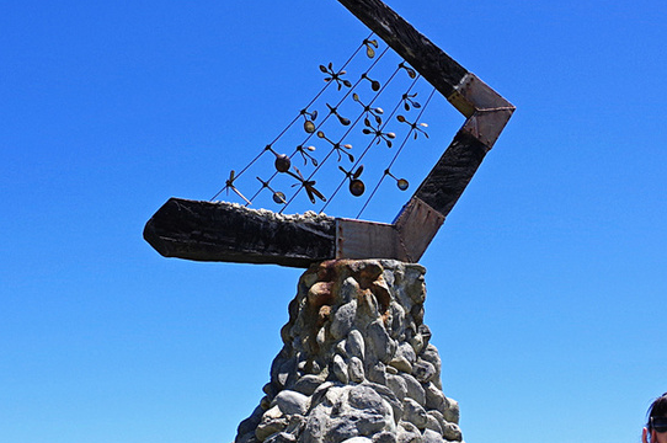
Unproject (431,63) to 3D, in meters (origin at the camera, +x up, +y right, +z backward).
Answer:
(1.24, 0.77, -7.95)

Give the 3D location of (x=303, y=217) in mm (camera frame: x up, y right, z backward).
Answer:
(28, -221, -7319)

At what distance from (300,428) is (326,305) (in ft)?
3.10

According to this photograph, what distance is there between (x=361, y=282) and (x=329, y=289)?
9.8 inches

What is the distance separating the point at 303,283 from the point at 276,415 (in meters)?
1.05

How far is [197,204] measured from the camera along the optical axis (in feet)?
22.4

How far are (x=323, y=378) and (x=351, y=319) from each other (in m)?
0.48

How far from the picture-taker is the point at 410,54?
7868mm

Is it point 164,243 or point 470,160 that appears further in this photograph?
point 470,160

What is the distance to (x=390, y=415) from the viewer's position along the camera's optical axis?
23.3 ft

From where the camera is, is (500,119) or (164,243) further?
(500,119)

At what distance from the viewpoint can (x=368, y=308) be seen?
7379 mm

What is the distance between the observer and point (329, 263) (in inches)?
292

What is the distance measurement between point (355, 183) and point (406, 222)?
0.53 metres

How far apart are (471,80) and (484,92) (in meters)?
0.14

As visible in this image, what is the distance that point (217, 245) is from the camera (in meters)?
6.91

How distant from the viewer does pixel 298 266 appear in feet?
24.4

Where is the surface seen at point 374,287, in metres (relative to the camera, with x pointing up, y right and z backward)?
(-0.50, 0.31, -7.45)

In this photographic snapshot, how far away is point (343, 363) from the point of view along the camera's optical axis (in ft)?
23.6

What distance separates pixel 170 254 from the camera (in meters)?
6.83
